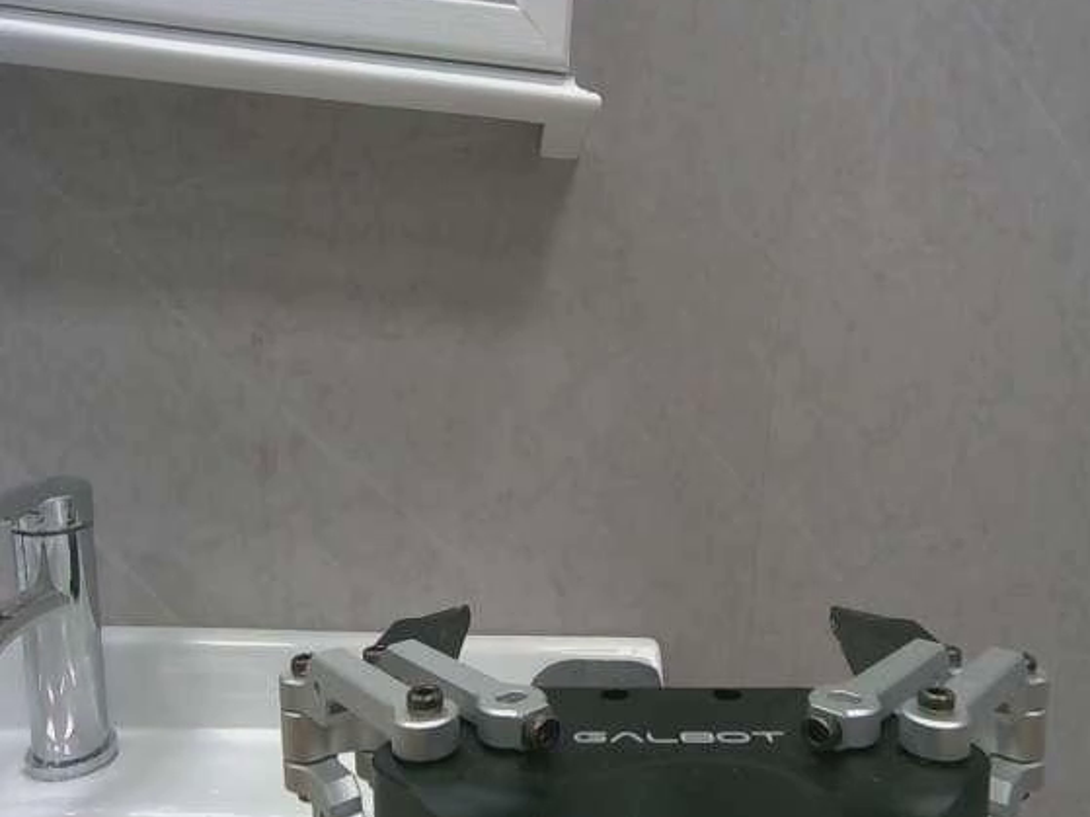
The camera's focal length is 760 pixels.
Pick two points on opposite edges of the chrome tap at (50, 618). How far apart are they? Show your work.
Real size ~ 19.3 cm
Opposite edges: (37, 482), (66, 779)
Size in pixels = sqrt((66 - 37)**2 + (779 - 482)**2) = 298 px
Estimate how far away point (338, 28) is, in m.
0.418
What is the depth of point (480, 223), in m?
0.547
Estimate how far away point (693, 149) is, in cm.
55.3
